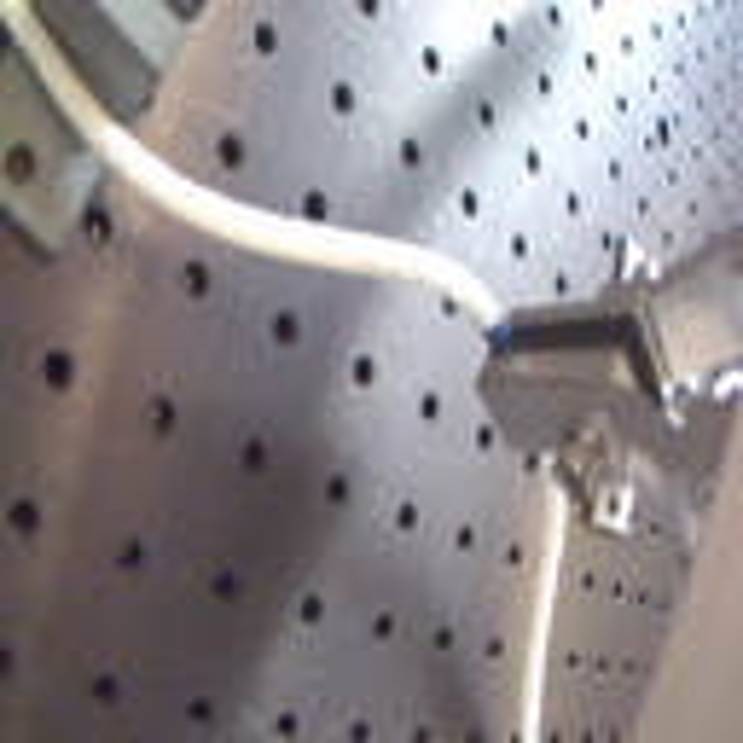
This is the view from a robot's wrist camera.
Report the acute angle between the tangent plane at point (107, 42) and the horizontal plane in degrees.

85°

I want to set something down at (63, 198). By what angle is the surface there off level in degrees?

4°

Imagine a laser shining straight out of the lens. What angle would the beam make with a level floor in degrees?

54°

